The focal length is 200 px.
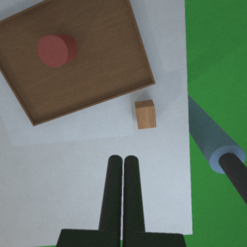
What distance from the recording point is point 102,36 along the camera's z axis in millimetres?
403

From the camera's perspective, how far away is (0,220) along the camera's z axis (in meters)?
0.656

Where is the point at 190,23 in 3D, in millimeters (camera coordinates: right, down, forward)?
(343, -519, 989)

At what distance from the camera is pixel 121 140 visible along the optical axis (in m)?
0.518

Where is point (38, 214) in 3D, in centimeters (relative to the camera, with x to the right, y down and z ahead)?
(-27.5, 29.1, 64.0)

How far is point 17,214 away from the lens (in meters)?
0.642

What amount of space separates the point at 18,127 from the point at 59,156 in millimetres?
131

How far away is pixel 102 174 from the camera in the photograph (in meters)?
0.568

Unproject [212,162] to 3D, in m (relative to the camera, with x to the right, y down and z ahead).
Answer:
(0.231, 0.101, 0.520)

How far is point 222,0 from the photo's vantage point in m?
0.944

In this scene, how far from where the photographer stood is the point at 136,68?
432mm

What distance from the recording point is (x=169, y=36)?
1.330 ft

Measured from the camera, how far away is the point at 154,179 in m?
0.573
